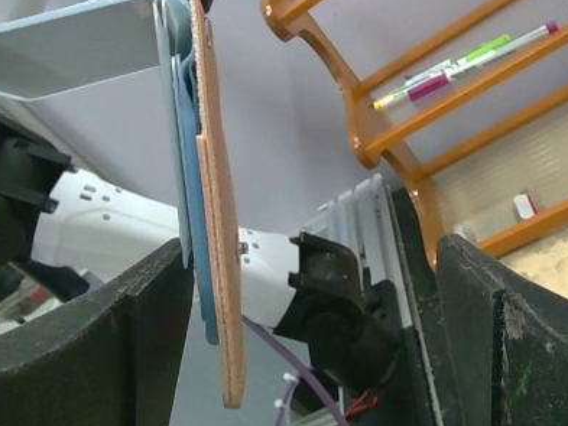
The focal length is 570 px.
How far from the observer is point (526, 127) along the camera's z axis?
624mm

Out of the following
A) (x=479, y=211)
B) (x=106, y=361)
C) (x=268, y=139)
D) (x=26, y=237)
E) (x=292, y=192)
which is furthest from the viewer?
(x=292, y=192)

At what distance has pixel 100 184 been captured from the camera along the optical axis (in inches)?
17.10

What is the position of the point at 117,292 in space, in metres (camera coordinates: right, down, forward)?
(-0.030, 0.014, 0.105)

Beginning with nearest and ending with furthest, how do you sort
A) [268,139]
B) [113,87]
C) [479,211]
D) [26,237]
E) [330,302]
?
[26,237] → [330,302] → [479,211] → [113,87] → [268,139]

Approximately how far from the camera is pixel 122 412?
9.9cm

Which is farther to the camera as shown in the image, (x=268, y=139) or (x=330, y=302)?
(x=268, y=139)

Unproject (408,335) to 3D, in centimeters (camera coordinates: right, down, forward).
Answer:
(12.0, 11.8, 54.5)

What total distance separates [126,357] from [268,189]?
0.69 meters

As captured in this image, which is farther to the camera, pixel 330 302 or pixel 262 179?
pixel 262 179

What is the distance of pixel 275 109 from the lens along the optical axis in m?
0.71

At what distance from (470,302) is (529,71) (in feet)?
1.91

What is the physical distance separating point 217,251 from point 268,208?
686 mm

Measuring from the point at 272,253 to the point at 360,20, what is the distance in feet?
1.00

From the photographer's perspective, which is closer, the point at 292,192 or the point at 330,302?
the point at 330,302

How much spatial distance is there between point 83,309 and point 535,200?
1.759ft

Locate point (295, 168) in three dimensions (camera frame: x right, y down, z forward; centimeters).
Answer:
(1.6, -6.1, 76.4)

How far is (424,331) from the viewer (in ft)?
1.80

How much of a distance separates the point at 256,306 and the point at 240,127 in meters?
0.33

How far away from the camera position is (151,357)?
0.12 m

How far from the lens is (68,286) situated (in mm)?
1232

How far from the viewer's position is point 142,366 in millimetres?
109

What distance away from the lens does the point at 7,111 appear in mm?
688
